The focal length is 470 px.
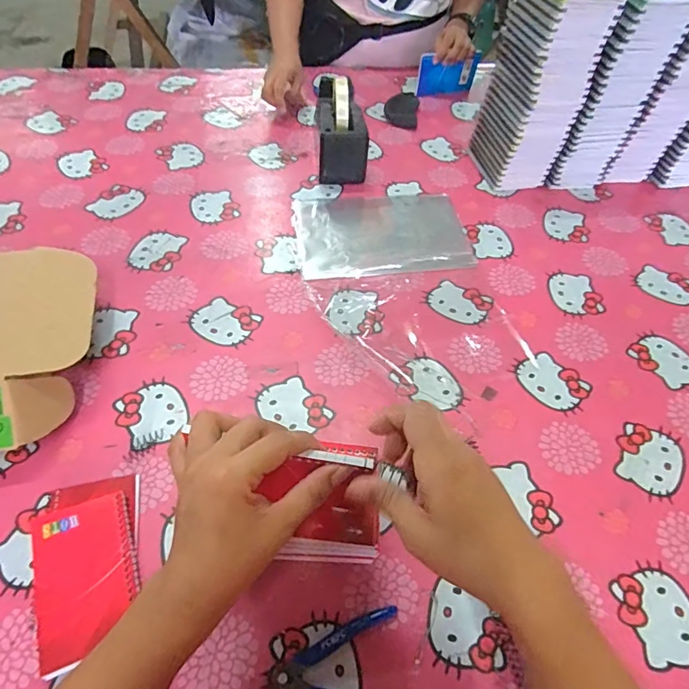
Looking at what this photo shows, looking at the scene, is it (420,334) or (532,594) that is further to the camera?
(420,334)

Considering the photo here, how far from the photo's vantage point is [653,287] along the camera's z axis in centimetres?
69.9

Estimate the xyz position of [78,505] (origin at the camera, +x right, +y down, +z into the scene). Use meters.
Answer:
(-0.259, 0.157, 0.461)

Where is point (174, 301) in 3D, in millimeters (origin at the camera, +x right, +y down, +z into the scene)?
(-228, -58, 637)

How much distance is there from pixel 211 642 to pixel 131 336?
365 millimetres

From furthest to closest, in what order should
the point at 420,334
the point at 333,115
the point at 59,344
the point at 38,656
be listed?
the point at 333,115
the point at 420,334
the point at 59,344
the point at 38,656

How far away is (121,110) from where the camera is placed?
92.7cm

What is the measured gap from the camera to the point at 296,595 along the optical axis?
436 mm

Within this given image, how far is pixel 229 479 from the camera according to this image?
270mm

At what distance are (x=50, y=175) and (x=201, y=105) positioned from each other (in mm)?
326

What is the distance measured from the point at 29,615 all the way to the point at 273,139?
0.800 meters

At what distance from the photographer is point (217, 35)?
6.895 feet

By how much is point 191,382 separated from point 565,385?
1.501 ft

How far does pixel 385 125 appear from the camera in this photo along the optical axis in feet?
3.080

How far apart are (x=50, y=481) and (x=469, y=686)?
44.0 centimetres

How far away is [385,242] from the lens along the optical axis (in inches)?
28.59

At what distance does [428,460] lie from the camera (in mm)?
272

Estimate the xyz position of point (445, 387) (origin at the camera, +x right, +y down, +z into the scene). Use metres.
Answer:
(0.123, 0.052, 0.577)

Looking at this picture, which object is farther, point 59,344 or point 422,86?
point 422,86

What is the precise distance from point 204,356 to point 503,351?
38.1 centimetres

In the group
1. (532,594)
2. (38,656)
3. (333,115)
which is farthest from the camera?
(333,115)

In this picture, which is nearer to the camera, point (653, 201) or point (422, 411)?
point (422, 411)

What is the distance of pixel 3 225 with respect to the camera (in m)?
0.712
